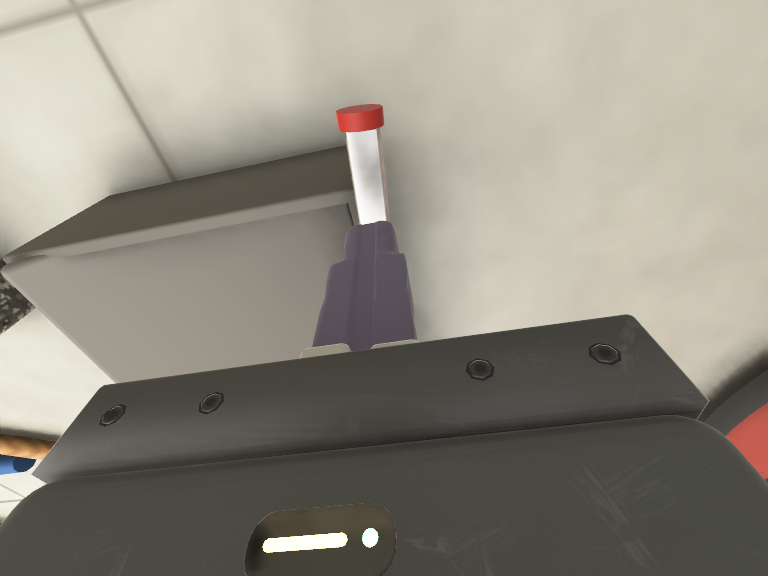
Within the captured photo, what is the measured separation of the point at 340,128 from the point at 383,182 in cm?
3.1

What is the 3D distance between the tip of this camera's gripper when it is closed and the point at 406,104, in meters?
0.144

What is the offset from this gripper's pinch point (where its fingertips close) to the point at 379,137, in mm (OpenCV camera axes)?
(3, -46, -1)

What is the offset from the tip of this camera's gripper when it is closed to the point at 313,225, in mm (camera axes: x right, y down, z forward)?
(-51, -29, 117)

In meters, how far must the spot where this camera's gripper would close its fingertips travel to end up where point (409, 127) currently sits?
0.141

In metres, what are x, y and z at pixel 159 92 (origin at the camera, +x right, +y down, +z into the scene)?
(-0.157, -0.137, 0.237)

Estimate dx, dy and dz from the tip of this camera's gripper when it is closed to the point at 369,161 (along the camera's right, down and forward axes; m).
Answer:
(-0.002, -0.038, 0.004)

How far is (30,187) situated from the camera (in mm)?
278

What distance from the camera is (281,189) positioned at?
198 mm

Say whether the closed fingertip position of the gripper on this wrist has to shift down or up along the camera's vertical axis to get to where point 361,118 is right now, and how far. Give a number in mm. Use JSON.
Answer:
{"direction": "up", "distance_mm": 48}

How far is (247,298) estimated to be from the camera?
0.270 m

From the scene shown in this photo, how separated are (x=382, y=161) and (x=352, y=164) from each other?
0.014 meters

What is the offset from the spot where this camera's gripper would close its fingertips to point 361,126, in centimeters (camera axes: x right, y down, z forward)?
(-0.5, -4.5, -1.3)

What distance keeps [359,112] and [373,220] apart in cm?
5.2

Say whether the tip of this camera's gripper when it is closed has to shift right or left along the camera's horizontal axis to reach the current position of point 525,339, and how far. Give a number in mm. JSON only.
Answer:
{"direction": "right", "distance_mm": 31}

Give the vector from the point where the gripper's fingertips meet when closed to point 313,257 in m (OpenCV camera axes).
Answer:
(-0.054, -0.005, 0.129)

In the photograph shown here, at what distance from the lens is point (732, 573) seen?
1.33 inches

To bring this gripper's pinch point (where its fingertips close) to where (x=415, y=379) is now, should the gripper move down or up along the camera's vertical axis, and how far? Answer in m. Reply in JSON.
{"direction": "down", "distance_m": 0.036}

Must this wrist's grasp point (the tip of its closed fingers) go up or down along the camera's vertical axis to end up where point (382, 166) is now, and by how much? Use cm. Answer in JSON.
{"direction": "up", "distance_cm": 3.6}

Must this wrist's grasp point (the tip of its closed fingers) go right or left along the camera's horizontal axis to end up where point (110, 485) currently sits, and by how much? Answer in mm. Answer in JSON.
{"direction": "left", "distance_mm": 39}
